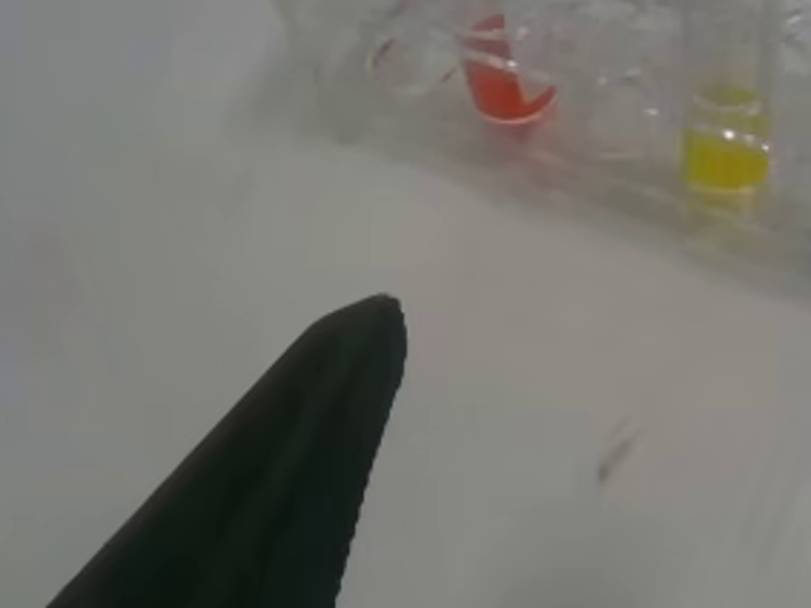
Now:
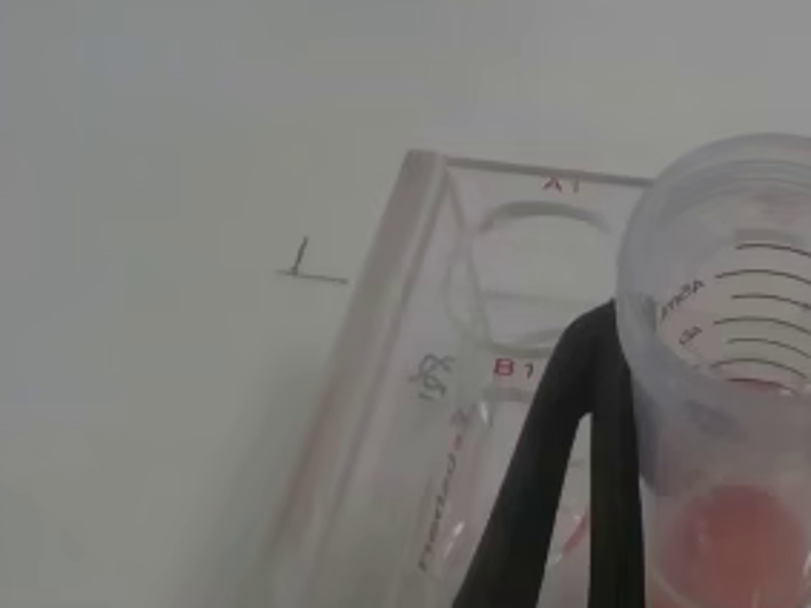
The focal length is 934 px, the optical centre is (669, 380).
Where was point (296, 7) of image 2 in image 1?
out of view
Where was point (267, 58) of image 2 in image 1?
out of view
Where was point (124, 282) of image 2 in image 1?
out of view
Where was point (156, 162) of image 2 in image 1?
out of view
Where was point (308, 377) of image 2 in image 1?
out of view
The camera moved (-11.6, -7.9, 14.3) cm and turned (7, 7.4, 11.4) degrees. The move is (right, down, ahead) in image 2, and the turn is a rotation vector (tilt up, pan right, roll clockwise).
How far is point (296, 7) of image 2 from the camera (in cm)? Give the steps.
Match in image 1: out of view, so can't triangulate
Depth ≈ 28.3 cm
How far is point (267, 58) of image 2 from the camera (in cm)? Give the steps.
Match in image 1: out of view, so can't triangulate
Depth ≈ 27.1 cm
